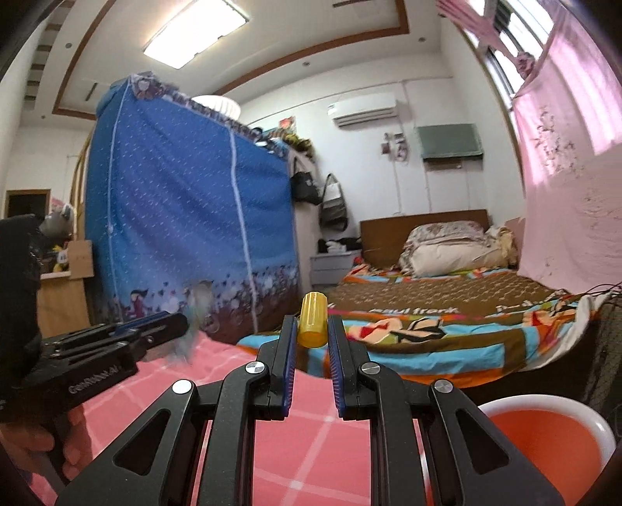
**Question:** Estimate how far from the lens the spot at pixel column 215, row 273 is. Answer in cm. Round it. Number only.
**Answer:** 113

**Question:** Estimate how far from the lens the spot at pixel column 257, row 89 is. Answer in cm. Round it. Number only.
**Answer:** 286

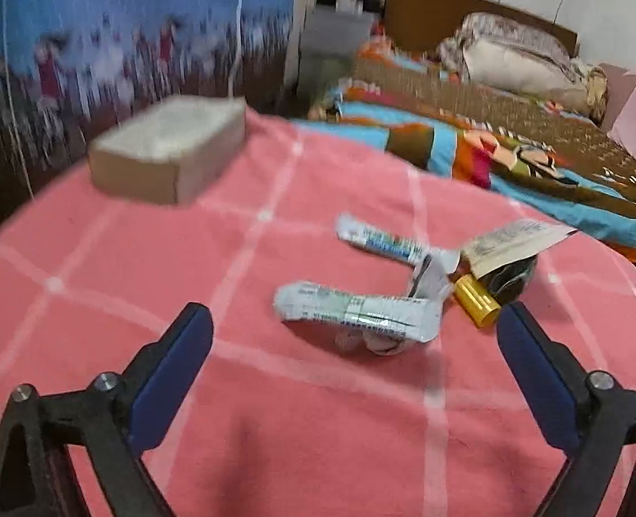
**Question:** Estimate how far from the lens the spot at pixel column 282, row 234 is. Answer in cm. Round it. Number only.
**Answer:** 21

**Question:** Estimate how far from the lens the spot at pixel column 485, row 485 is. Answer in cm. Round it. Number only.
**Answer:** 11

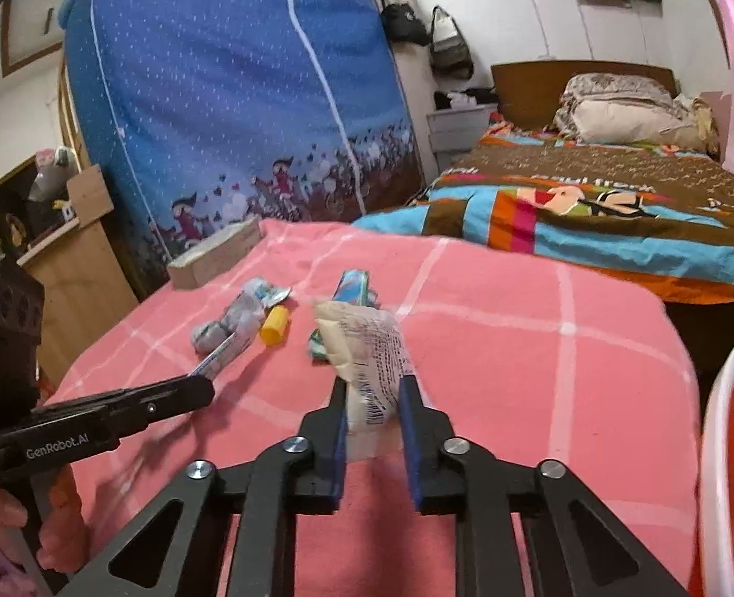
**Question:** Estimate how far from the lens the spot at pixel column 381, row 260 is. Answer in cm. Round it. Number only.
**Answer:** 27

**Question:** Estimate how far from the lens the spot at pixel column 321, row 143 is. Answer in cm. Round it. Number only.
**Answer:** 105

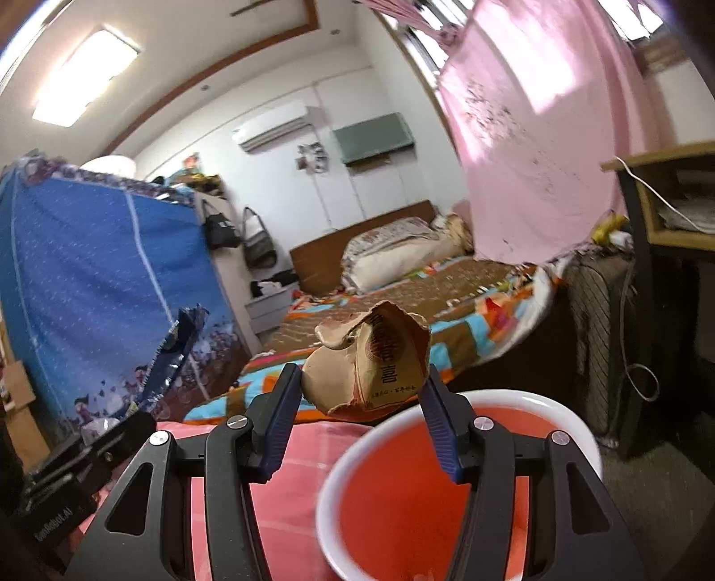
**Question:** Estimate how far from the lens the spot at pixel column 365, row 111 is. Answer in cm. Round it. Number only.
**Answer:** 236

**Question:** Estimate how far from the lens the spot at pixel column 174, row 252 is. Answer in cm. Round it. Number only.
**Answer:** 141

